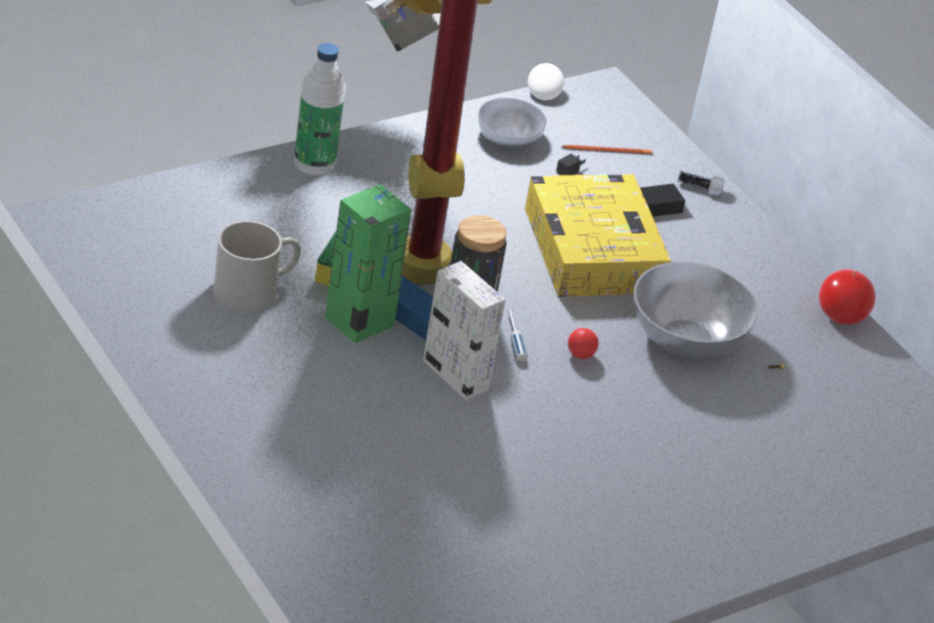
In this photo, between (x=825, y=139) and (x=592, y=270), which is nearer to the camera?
(x=592, y=270)

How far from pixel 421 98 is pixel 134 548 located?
8.193ft

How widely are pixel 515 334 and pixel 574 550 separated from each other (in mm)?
401

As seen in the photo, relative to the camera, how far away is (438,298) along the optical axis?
10.625 ft

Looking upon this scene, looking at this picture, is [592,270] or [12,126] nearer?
[592,270]

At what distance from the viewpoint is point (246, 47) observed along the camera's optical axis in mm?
5336

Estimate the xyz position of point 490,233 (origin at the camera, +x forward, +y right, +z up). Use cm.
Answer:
(332.5, 3.2, 10.6)

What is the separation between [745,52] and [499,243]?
0.836 m

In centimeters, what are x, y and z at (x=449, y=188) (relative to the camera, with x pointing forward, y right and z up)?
(335.0, -2.5, 16.9)

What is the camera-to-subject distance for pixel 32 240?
3402mm

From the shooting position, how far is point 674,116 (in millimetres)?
5356

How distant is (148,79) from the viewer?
5.192 meters

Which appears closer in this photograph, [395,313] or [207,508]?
[207,508]

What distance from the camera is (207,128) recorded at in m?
5.083

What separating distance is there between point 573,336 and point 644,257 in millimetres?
192

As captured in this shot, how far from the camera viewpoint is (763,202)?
402.6 centimetres

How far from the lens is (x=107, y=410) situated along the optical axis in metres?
2.875

